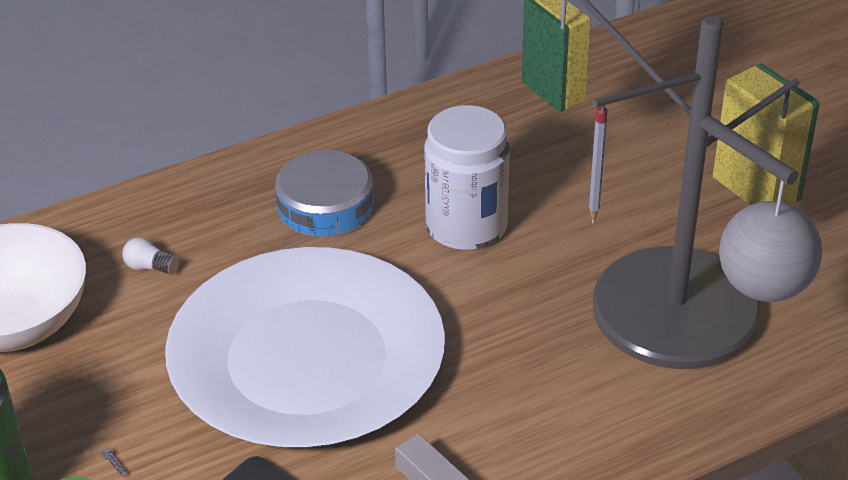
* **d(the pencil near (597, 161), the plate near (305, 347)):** 0.30 m
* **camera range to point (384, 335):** 1.29 m
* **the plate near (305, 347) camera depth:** 1.28 m
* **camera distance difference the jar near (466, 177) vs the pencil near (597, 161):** 0.17 m
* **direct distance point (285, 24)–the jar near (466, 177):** 1.81 m
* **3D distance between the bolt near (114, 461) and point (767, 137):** 0.56 m
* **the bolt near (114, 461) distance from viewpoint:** 1.19 m
